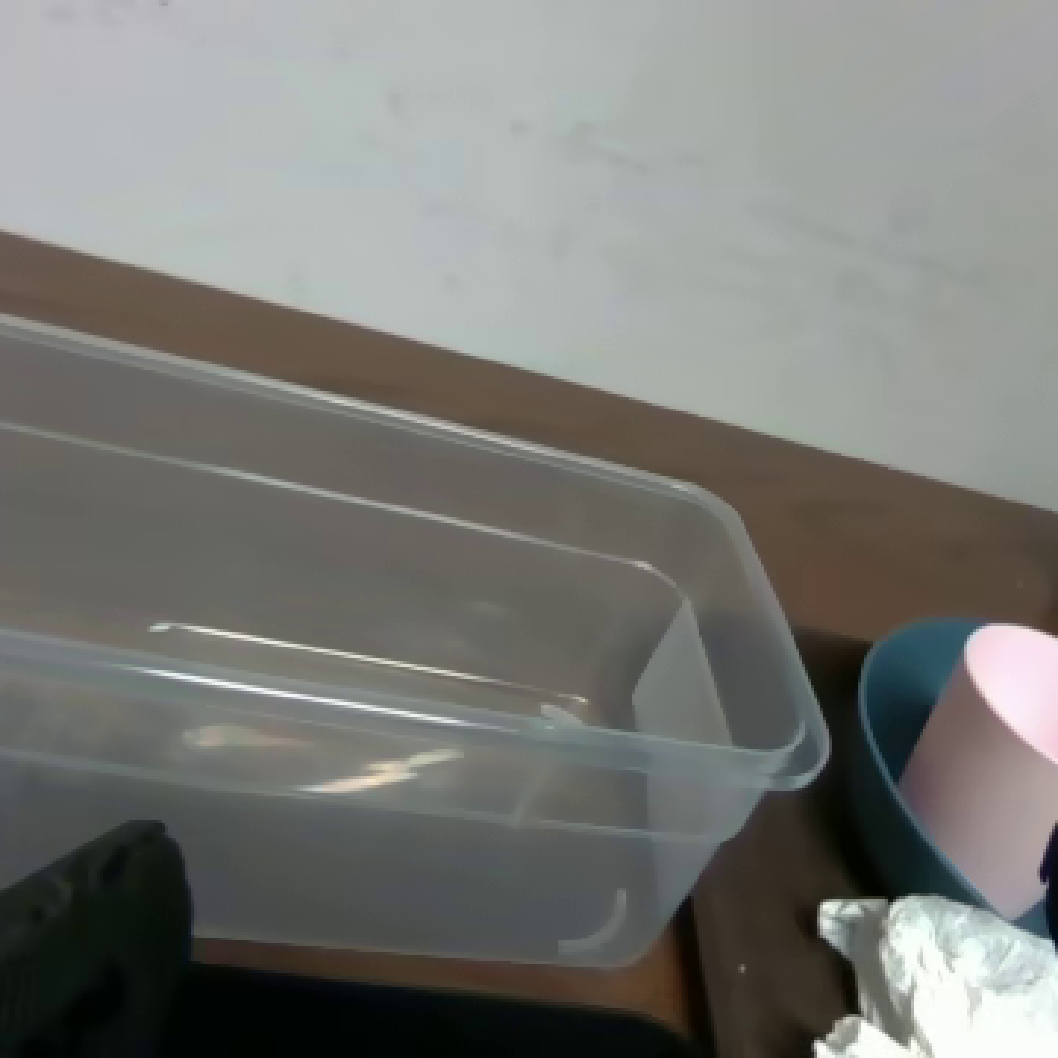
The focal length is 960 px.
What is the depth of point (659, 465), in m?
0.56
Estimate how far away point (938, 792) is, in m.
0.31
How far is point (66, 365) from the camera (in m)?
0.27
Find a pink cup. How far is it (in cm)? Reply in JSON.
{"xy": [1035, 768], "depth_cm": 27.9}
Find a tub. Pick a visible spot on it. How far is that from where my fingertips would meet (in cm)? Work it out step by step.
Where the fingertips would meet: at (602, 869), depth ≈ 9.5 cm
Tub: at (254, 504), depth ≈ 29.8 cm
Forward = object depth − fingertip depth = 29.8 − 9.5 = 20.3 cm
Right of the fingertips ≈ -11.1 cm
Down from the fingertips ≈ -4.2 cm
Distance = √(forward² + right² + down²) = √(20.3² + (-11.1)² + (-4.2)²) = 23.5 cm
